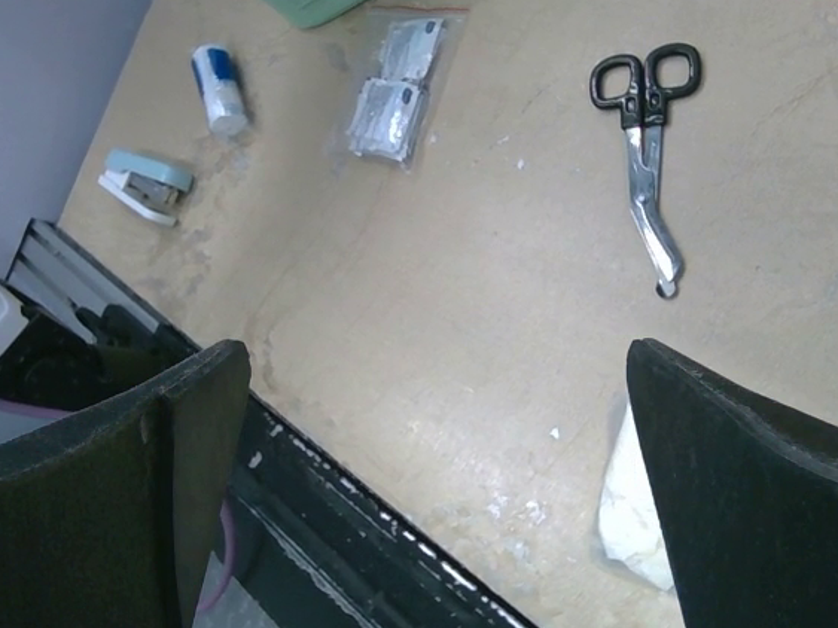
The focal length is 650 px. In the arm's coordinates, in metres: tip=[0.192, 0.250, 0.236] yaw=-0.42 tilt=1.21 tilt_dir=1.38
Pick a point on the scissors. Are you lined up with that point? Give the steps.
Scissors: at (643, 100)
Going straight down, the gripper lands at: (667, 404)
Gap right in the picture ≈ 0.004 m
Gap up in the picture ≈ 0.170 m
Picture right, in the arm's axes = (cos(yaw), sin(yaw)) = (cos(-0.42), sin(-0.42)) = (0.913, -0.408)
Picture up, in the arm's axes = (-sin(yaw), cos(yaw)) = (0.408, 0.913)
Move = gap right · picture right + gap up · picture up = 0.004 · (0.913, -0.408) + 0.170 · (0.408, 0.913) = (0.073, 0.154) m
Goal = tip + move = (0.192, 0.250) + (0.073, 0.154) = (0.265, 0.404) m
Length of the move = √(0.073² + 0.154²) = 0.170 m
Lined up (within 0.02 m)? 0.170 ≥ 0.02, so no
